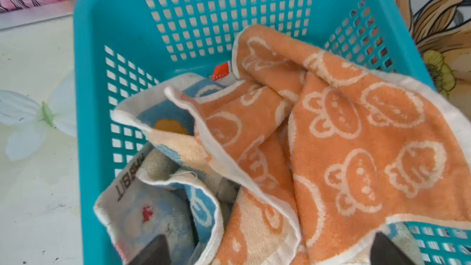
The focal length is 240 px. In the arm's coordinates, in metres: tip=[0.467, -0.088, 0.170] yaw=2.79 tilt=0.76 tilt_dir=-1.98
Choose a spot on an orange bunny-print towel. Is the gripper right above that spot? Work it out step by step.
Orange bunny-print towel: at (353, 143)
Where the gripper would land: (259, 216)
Error right in the image ≈ 0.079 m
Error up in the image ≈ 0.055 m
Image right, in the arm's axes = (cos(yaw), sin(yaw)) = (cos(2.79), sin(2.79)) = (-0.939, 0.344)
Image up, in the arm's axes = (-sin(yaw), cos(yaw)) = (-0.344, -0.939)
Move = error right × image right + error up × image up = 0.079 × (-0.939, 0.344) + 0.055 × (-0.344, -0.939) = (-0.093, -0.024) m
New position = tip + move = (0.467, -0.088) + (-0.093, -0.024) = (0.374, -0.112) m
Distance to move = √((-0.093)² + (-0.024)²) = 0.096 m
Lined up (within 0.02 m)? 0.096 ≥ 0.02, so no
